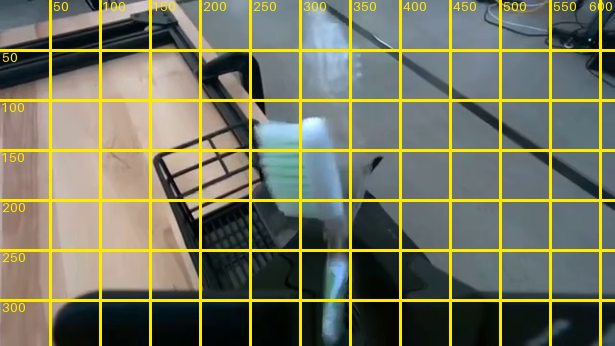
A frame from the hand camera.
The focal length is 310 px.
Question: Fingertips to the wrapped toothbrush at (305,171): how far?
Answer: 3.3 cm.

